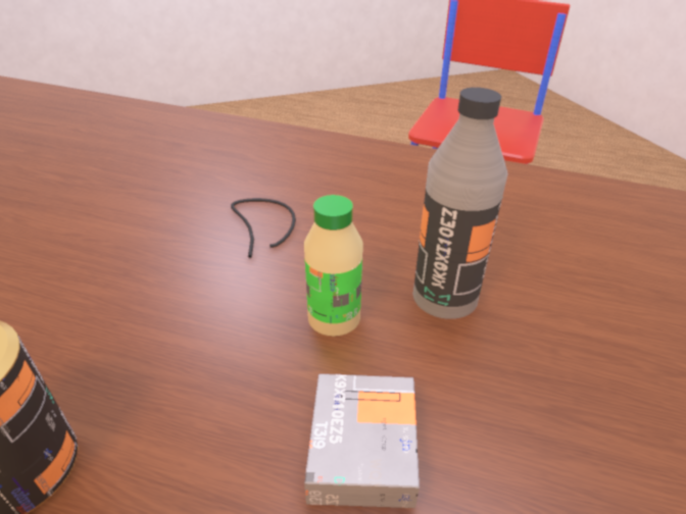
Query: From the camera's point of view, which is nearer: the point at column 554, row 158 or the bottle located at column 333, row 267?
Result: the bottle located at column 333, row 267
Query: which of the point at column 134, row 193 and the point at column 7, row 431 does the camera see from farther away
Result: the point at column 134, row 193
Query: the depth at the point at column 378, row 249?
Result: 53.9 centimeters
Query: How far from the camera would you say the point at column 103, row 405 is?
Result: 38.8 centimeters
Query: Work out how far the bottle located at column 333, row 267 is from the point at column 134, row 193.
Result: 34.7 centimeters
Query: Say the depth of the point at column 439, row 169.
Result: 38.2 centimeters
